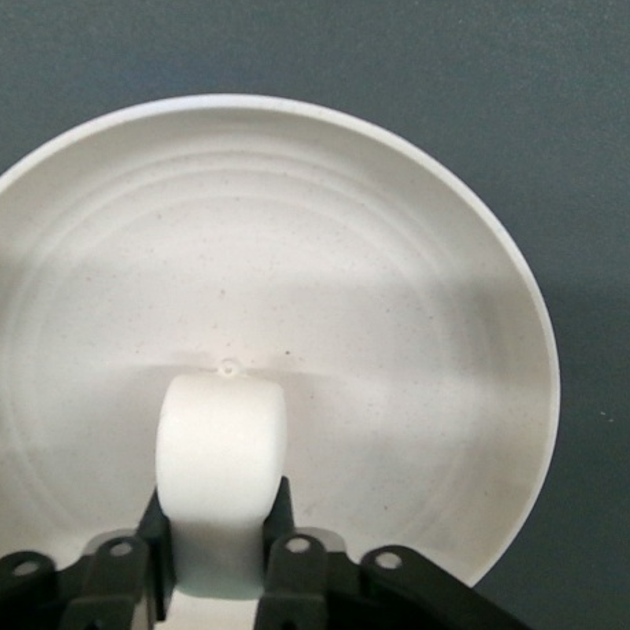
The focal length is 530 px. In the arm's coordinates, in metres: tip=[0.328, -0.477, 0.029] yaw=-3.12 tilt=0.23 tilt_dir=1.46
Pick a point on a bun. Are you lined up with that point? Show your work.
Bun: at (223, 468)
Going straight down, the gripper lands at: (224, 530)
Gap right in the picture ≈ 0.003 m
Gap up in the picture ≈ 0.035 m
Picture right, in the arm's axes = (cos(yaw), sin(yaw)) = (cos(-3.12), sin(-3.12)) = (-1.000, -0.022)
Picture up, in the arm's axes = (-sin(yaw), cos(yaw)) = (0.022, -1.000)
Move = gap right × picture right + gap up × picture up = 0.003 × (-1.000, -0.022) + 0.035 × (0.022, -1.000) = (-0.002, -0.035) m
Target = tip + move = (0.328, -0.477) + (-0.002, -0.035) = (0.326, -0.512) m
Length of the move = √((-0.002)² + (-0.035)²) = 0.035 m
Lined up (within 0.02 m)? 0.035 ≥ 0.02, so no
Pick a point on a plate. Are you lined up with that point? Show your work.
Plate: at (62, 339)
Going straight down, the gripper lands at: (224, 530)
Gap right in the picture ≈ -0.056 m
Gap up in the picture ≈ 0.051 m
Picture right, in the arm's axes = (cos(yaw), sin(yaw)) = (cos(-3.12), sin(-3.12)) = (-1.000, -0.022)
Picture up, in the arm's axes = (-sin(yaw), cos(yaw)) = (0.022, -1.000)
Move = gap right × picture right + gap up × picture up = -0.056 × (-1.000, -0.022) + 0.051 × (0.022, -1.000) = (0.057, -0.050) m
Target = tip + move = (0.328, -0.477) + (0.057, -0.050) = (0.385, -0.527) m
Length of the move = √(0.057² + (-0.050)²) = 0.076 m
Lined up (within 0.02 m)? 0.076 ≥ 0.02, so no
